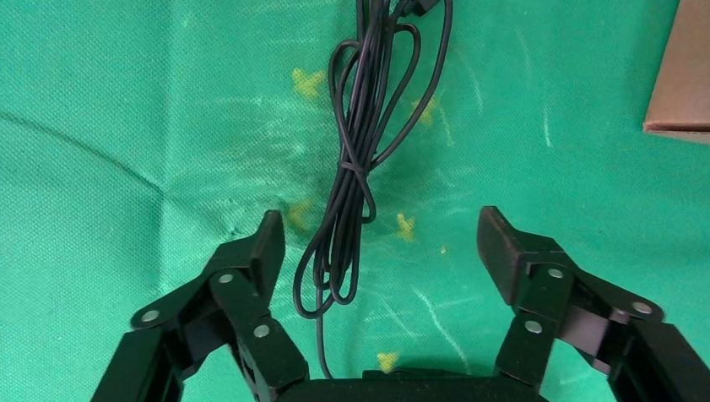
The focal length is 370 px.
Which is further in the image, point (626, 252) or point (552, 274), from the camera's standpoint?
point (626, 252)

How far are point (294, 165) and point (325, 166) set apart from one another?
0.014 metres

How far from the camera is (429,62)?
167mm

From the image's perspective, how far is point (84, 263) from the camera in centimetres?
15.4

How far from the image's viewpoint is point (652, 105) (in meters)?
0.197

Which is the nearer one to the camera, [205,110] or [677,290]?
[205,110]

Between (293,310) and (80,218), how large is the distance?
9.9cm

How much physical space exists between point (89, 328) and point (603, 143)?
0.886ft

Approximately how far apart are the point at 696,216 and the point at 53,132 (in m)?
0.342

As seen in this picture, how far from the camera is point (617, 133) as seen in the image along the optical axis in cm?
20.0

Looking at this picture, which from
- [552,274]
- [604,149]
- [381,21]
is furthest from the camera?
[604,149]

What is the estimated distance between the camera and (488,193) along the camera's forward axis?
0.190 m

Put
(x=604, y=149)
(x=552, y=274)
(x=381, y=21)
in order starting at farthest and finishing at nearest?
(x=604, y=149)
(x=381, y=21)
(x=552, y=274)

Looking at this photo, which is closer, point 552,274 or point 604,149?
point 552,274

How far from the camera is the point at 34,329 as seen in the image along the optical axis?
0.156 m

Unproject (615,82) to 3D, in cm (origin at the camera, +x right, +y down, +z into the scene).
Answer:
(13.8, -6.3, 19.2)

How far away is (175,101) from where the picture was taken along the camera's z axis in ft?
0.486

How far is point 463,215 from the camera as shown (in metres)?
0.190

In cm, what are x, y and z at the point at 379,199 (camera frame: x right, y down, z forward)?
(1.2, -0.1, 17.8)

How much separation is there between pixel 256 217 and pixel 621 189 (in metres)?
0.203

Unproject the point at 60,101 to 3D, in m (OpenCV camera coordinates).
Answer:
(-0.112, -0.038, 0.140)

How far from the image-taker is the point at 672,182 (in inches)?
8.51

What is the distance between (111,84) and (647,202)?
28.1cm
